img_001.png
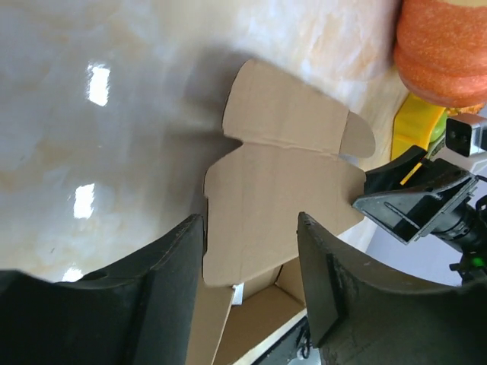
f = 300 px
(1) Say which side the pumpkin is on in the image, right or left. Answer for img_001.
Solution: Right.
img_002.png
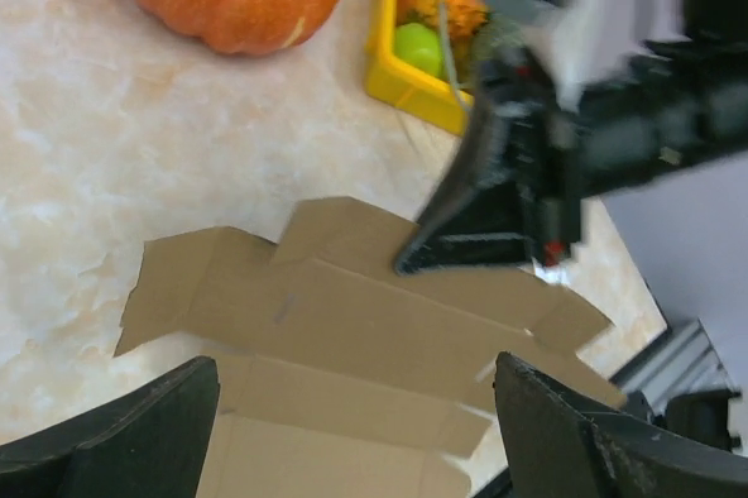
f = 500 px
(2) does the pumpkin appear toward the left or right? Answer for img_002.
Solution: Left.
